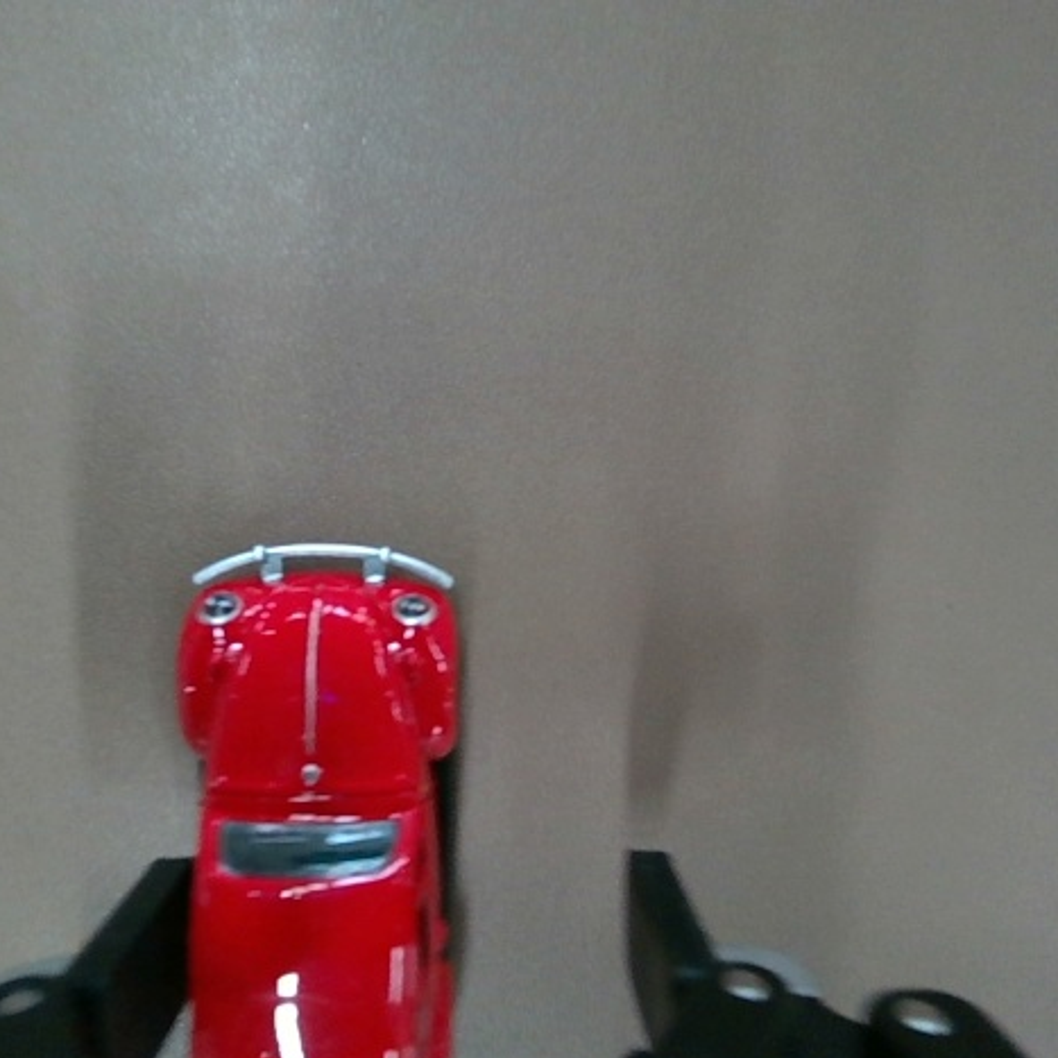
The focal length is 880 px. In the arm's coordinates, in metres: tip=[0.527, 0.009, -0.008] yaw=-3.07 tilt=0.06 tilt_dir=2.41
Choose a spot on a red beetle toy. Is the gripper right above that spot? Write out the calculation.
Red beetle toy: at (318, 816)
Where the gripper would land: (416, 885)
Gap right in the image ≈ -0.013 m
Gap up in the image ≈ 0.026 m
Image right, in the arm's axes = (cos(yaw), sin(yaw)) = (cos(-3.07), sin(-3.07)) = (-0.997, -0.072)
Image up, in the arm's axes = (-sin(yaw), cos(yaw)) = (0.072, -0.997)
Move = gap right · image right + gap up · image up = -0.013 · (-0.997, -0.072) + 0.026 · (0.072, -0.997) = (0.015, -0.025) m
Goal = tip + move = (0.527, 0.009) + (0.015, -0.025) = (0.542, -0.016) m
Length of the move = √(0.015² + (-0.025)²) = 0.029 m
Lined up (within 0.02 m)? 0.029 ≥ 0.02, so no
